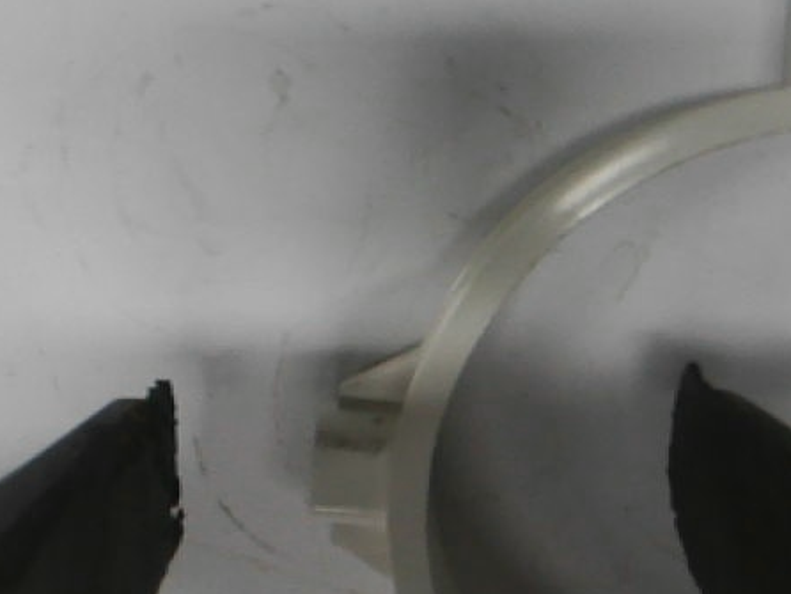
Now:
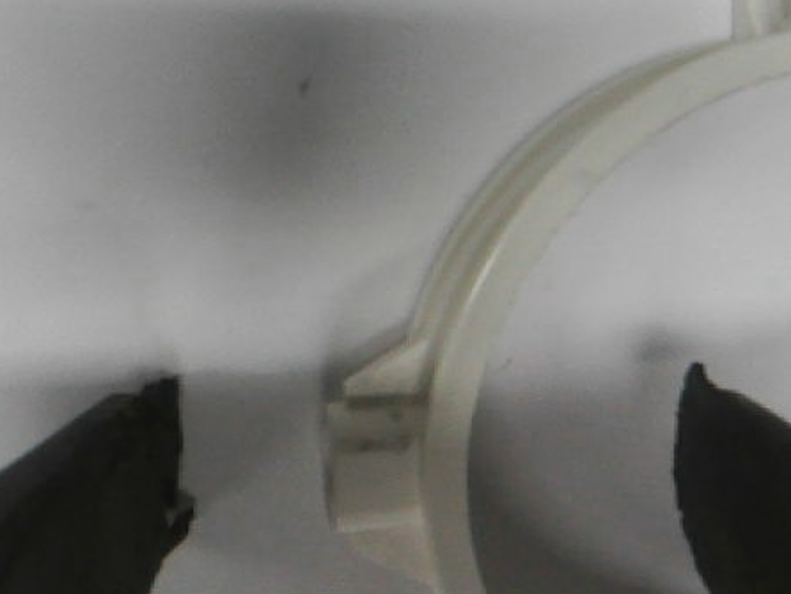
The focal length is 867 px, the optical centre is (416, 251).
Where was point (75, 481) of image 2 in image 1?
on the gripper
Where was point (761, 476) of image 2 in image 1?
on the gripper
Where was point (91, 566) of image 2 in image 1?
on the gripper
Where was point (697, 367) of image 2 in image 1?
on the gripper
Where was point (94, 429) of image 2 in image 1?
on the gripper
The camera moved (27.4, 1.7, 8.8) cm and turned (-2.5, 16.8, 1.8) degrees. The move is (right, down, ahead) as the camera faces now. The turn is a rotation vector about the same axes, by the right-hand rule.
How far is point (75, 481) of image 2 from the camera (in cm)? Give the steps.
In image 1: it moves with the camera, so can't triangulate
Depth by eye ≈ 8.9 cm
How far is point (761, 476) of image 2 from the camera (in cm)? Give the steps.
In image 1: it moves with the camera, so can't triangulate
Depth by eye ≈ 9.8 cm
